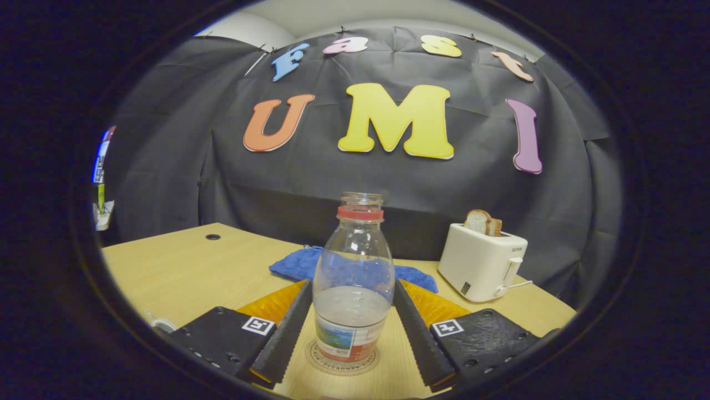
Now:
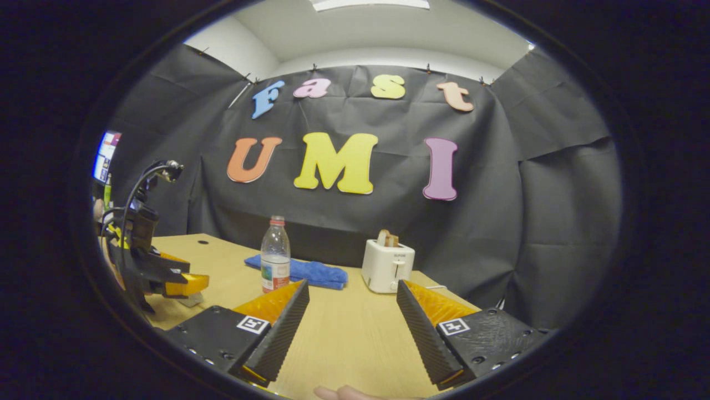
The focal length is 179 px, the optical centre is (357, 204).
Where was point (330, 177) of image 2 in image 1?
[392, 136]
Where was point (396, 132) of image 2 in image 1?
[466, 89]
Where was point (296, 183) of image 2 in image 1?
[341, 146]
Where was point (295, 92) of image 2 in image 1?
[325, 50]
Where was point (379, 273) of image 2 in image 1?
[487, 275]
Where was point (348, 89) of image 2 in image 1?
[392, 44]
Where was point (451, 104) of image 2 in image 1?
[512, 71]
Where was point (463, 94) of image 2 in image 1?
[519, 65]
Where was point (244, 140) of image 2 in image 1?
[265, 103]
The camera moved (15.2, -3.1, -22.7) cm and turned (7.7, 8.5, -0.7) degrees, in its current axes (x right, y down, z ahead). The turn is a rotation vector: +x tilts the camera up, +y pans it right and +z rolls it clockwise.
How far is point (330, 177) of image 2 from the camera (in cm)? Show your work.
In image 1: (392, 136)
Lens distortion: too large to triangulate
Estimated depth ≈ 77.7 cm
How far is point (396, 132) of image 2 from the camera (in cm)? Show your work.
In image 1: (466, 89)
Lens distortion: too large to triangulate
Estimated depth ≈ 76.8 cm
